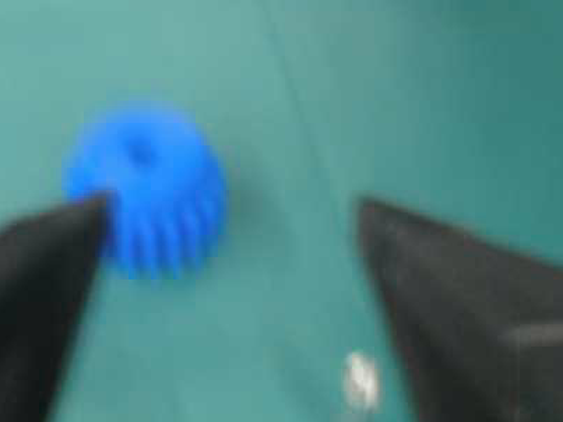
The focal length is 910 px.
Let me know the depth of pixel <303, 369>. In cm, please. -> 34.4 cm
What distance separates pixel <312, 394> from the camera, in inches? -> 13.2 in
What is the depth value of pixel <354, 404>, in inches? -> 11.5 in
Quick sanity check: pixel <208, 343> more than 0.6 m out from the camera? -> no
